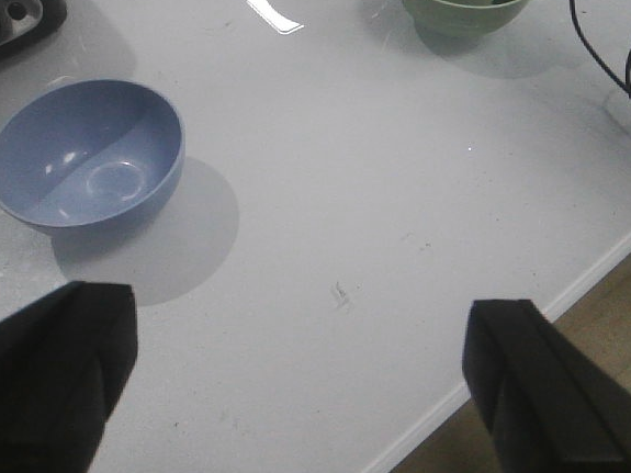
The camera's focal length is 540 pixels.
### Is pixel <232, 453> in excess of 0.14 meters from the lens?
yes

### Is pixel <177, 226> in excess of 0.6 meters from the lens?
no

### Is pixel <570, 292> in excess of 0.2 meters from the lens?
yes

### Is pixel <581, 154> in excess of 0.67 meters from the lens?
no

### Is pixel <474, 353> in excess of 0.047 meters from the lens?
yes

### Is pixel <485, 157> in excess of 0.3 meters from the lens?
yes

